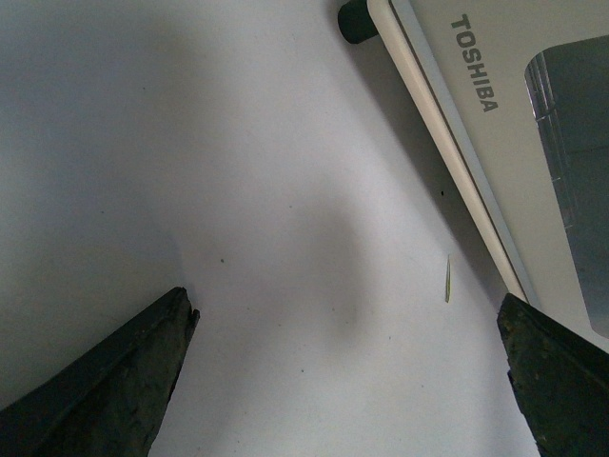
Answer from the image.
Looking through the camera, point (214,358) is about 10.9 centimeters away.
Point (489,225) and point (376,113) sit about 8.3 centimeters from each other.
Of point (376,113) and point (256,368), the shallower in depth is point (256,368).
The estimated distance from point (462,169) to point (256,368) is 12.7 centimeters.
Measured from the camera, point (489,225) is 19.9 centimeters away.
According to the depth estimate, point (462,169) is 17.6 centimeters from the camera.
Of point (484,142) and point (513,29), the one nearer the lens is point (513,29).
